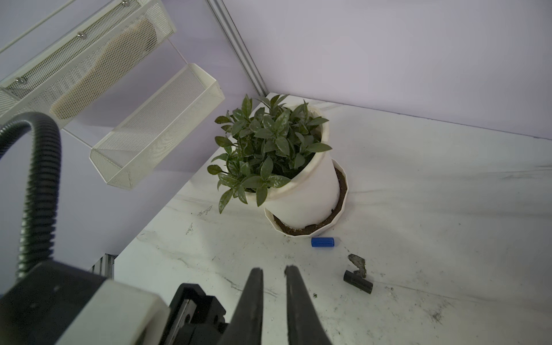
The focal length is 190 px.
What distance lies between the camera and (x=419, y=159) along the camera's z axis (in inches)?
12.35

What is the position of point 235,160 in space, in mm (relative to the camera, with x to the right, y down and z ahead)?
(-49, -8, 250)

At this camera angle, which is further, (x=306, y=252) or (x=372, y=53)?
(x=372, y=53)

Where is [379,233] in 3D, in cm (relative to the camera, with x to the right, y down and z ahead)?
(15.6, 9.1, 28.1)

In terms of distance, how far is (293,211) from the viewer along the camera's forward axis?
286 millimetres

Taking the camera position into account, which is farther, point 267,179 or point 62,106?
point 62,106

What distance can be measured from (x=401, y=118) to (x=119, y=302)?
449 mm

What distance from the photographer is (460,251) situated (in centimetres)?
23.0

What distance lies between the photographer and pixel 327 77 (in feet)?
1.51

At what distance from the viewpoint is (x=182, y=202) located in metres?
0.57

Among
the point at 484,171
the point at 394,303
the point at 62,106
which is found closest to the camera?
the point at 394,303

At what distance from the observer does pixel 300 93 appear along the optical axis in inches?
22.86

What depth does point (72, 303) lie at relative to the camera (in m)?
0.06

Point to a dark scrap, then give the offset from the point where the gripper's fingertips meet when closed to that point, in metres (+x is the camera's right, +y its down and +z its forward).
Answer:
[356, 262], offset (0.121, 0.077, 0.181)

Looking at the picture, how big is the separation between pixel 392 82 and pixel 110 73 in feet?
1.75

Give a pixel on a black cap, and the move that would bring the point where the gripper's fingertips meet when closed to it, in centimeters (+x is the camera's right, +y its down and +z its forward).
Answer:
(358, 282), offset (11.3, 9.0, 15.8)

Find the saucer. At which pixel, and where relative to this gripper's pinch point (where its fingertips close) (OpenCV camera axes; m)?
(343, 203), offset (0.115, 0.004, 0.220)

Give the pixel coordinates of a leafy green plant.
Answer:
(262,143)

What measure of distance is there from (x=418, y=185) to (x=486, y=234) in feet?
0.29

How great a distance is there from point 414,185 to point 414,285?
13.2 cm

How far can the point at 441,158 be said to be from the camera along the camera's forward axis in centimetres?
29.8

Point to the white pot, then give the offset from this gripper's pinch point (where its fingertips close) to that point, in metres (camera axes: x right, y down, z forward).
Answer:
(308, 194), offset (0.048, -0.016, 0.166)
